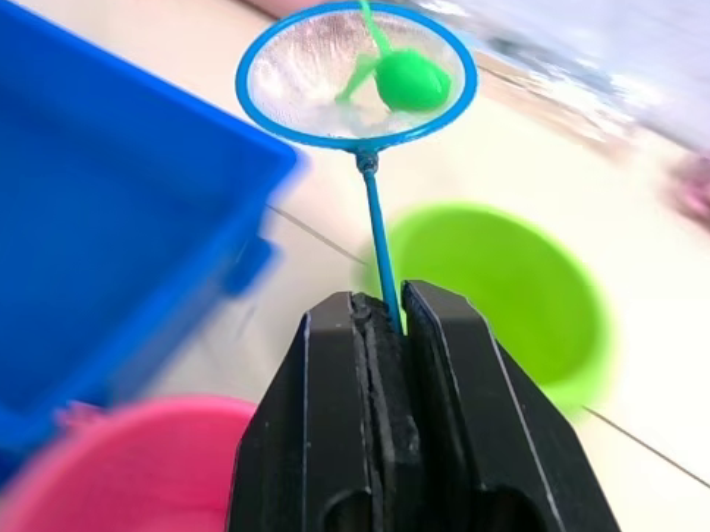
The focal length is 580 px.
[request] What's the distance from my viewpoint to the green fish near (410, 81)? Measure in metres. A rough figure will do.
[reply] The range from the camera to the green fish near (410, 81) is 0.17 metres.
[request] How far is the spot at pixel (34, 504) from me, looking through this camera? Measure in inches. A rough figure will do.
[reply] Looking through the camera, the spot at pixel (34, 504) is about 6 inches away.
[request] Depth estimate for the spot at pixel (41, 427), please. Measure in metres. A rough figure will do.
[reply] From the lens, the spot at pixel (41, 427) is about 0.18 metres away.
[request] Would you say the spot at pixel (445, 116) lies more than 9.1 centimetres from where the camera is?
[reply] yes
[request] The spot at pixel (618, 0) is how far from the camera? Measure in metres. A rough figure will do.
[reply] The z-distance from the camera to the spot at pixel (618, 0) is 0.61 metres.
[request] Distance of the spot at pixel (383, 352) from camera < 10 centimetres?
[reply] yes
